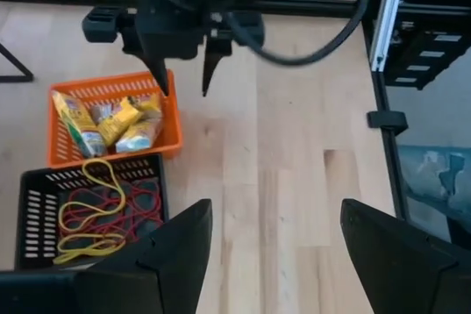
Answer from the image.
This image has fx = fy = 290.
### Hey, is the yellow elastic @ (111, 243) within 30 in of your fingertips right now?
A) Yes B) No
A) Yes

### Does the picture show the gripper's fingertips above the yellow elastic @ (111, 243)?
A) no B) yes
B) yes

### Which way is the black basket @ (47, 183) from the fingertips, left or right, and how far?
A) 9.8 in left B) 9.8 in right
A) 9.8 in left

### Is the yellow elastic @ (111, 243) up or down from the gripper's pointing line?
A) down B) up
A) down

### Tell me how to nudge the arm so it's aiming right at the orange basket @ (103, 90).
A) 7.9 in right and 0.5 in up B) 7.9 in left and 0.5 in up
B) 7.9 in left and 0.5 in up

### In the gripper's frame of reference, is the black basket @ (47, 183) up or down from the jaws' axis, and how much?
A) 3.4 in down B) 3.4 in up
A) 3.4 in down

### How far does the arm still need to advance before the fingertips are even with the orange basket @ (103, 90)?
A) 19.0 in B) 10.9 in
B) 10.9 in

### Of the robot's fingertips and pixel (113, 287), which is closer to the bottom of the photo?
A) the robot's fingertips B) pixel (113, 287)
B) pixel (113, 287)

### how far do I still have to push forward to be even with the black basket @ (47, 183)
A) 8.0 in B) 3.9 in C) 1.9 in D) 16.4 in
A) 8.0 in

